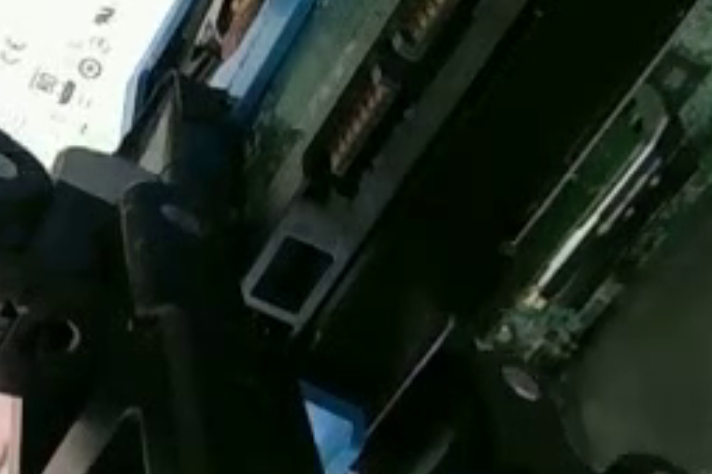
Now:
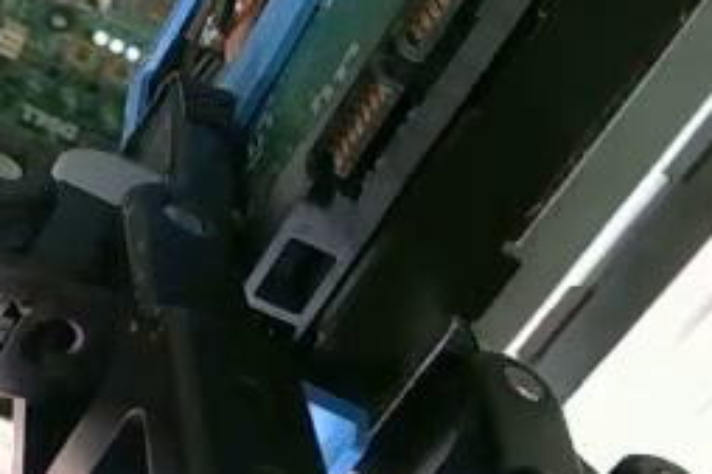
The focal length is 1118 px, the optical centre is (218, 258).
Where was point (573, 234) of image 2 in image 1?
out of view
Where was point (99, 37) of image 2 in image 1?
hidden
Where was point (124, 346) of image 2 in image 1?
on the gripper
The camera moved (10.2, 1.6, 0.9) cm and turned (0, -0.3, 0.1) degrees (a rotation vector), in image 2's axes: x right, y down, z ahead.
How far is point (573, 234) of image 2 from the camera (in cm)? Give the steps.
Match in image 1: out of view, so can't triangulate
Depth: about 36.2 cm
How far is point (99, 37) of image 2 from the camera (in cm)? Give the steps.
Match in image 1: hidden, so can't triangulate
Depth: about 46.1 cm
